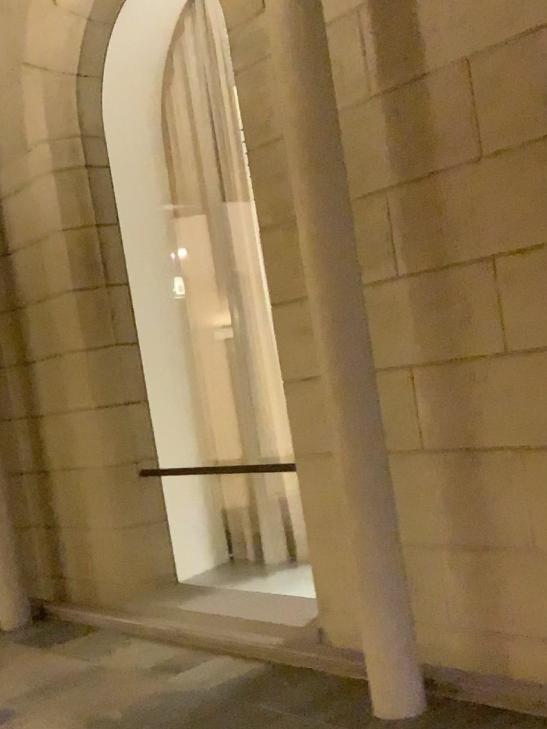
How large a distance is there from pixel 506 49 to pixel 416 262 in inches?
35.6

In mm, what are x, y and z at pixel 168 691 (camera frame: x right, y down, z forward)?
(-495, 1538, 4440)

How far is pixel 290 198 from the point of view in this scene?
456cm

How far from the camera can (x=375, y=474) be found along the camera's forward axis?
12.2 feet

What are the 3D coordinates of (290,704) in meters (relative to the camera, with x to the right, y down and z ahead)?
(0.07, 1.46, 4.06)

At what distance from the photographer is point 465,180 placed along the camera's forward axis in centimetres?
397

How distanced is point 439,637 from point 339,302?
1617mm

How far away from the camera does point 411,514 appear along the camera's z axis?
438 centimetres

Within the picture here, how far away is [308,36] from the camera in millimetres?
3800

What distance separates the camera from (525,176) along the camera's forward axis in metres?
3.77

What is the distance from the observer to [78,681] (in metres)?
4.77

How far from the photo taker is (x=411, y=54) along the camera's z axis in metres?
4.09

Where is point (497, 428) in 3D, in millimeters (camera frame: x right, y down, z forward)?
(921, 267, 3988)

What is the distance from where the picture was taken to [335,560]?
4710mm
